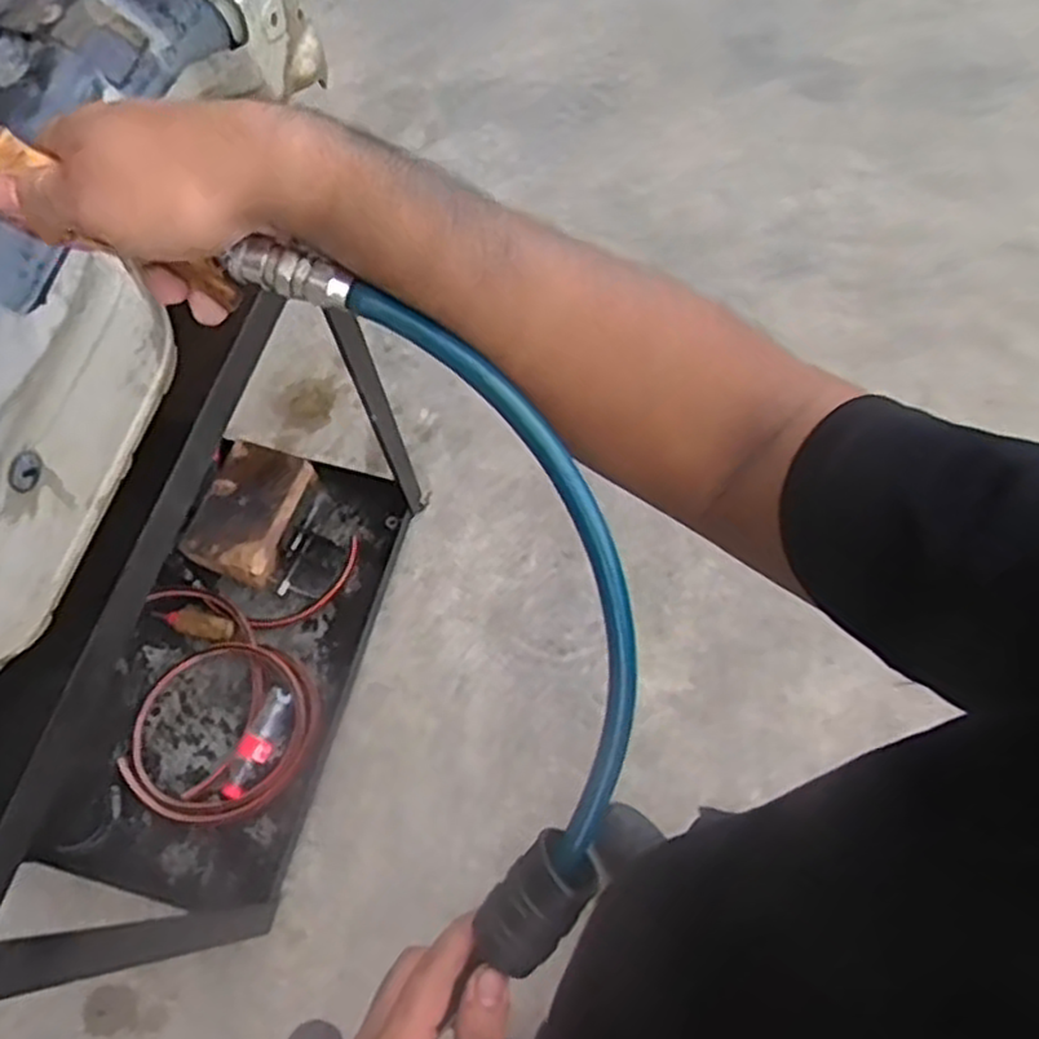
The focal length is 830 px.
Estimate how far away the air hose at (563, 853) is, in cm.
36.3
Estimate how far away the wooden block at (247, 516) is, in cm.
153.6
